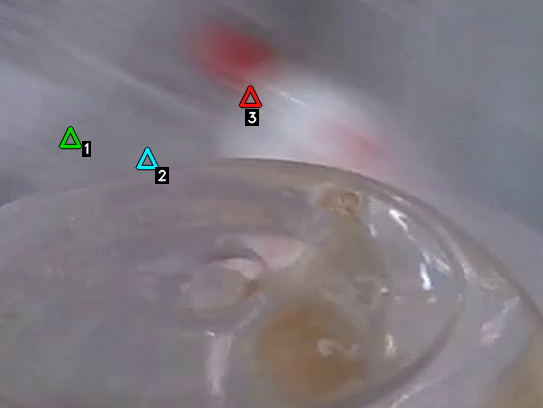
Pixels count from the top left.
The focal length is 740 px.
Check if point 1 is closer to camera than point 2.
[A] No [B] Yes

[A]

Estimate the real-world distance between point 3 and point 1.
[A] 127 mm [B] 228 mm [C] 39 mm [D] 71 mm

[B]

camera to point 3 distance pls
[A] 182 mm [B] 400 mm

[B]

